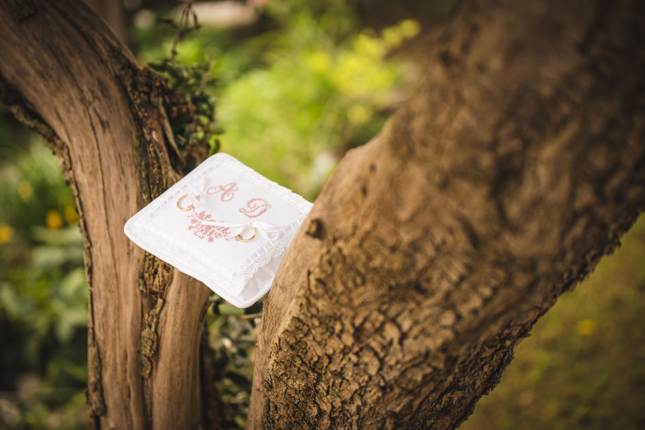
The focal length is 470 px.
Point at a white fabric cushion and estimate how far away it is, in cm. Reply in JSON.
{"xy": [221, 227], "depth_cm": 47.4}
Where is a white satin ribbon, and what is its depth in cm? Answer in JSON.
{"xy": [248, 230], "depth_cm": 47.4}
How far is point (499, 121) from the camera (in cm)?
29.5
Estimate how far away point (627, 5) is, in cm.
27.9
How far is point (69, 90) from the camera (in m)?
0.53
